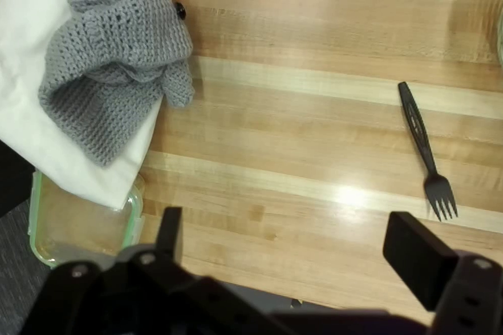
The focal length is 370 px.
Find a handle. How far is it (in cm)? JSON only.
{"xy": [410, 108], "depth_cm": 40.2}
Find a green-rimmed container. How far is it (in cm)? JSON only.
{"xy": [81, 229], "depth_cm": 53.2}
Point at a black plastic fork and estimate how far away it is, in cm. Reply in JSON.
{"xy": [439, 194], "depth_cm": 43.2}
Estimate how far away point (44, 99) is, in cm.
36.0
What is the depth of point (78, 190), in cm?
43.0
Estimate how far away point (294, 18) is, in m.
0.399
